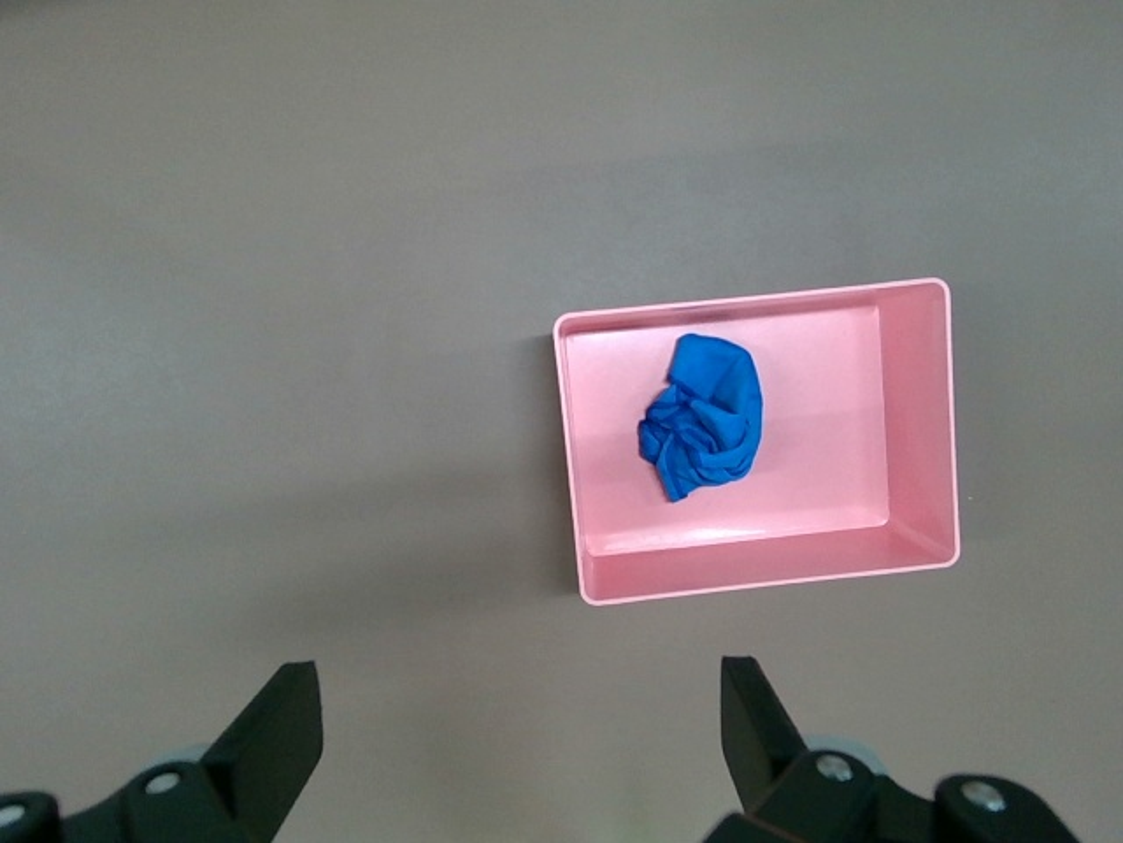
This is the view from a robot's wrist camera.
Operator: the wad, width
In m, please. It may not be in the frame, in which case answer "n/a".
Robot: 0.099
